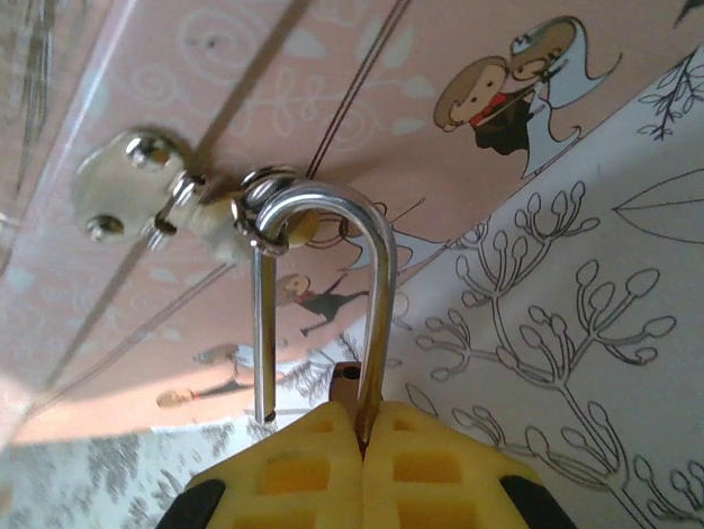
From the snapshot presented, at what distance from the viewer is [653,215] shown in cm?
8.1

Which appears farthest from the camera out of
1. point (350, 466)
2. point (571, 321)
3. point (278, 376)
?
point (278, 376)

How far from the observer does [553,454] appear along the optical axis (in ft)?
0.284

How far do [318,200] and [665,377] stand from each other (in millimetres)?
68

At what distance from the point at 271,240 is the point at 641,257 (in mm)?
69

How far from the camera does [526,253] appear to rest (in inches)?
3.85

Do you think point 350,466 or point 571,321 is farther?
point 571,321

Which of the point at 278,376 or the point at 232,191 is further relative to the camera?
the point at 278,376

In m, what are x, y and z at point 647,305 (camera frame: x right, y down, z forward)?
(0.054, 0.008, 0.080)

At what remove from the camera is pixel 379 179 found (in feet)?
0.291

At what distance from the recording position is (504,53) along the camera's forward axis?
73mm

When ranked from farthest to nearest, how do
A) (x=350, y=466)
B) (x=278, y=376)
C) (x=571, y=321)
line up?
(x=278, y=376) → (x=571, y=321) → (x=350, y=466)

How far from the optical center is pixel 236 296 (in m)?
0.106

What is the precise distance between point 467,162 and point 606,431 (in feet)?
0.192

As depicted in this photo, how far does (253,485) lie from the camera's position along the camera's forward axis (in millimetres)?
64

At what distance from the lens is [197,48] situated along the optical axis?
6.1 centimetres

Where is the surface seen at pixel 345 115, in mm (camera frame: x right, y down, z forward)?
(-1, -26, 75)

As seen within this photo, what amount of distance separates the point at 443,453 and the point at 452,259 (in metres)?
0.052

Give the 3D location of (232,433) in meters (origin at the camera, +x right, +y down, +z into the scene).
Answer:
(-0.046, 0.065, 0.168)

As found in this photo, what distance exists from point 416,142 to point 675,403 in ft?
0.213

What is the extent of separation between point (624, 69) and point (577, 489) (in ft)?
0.264

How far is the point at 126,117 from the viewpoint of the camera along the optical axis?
2.58 inches

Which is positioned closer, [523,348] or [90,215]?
[90,215]
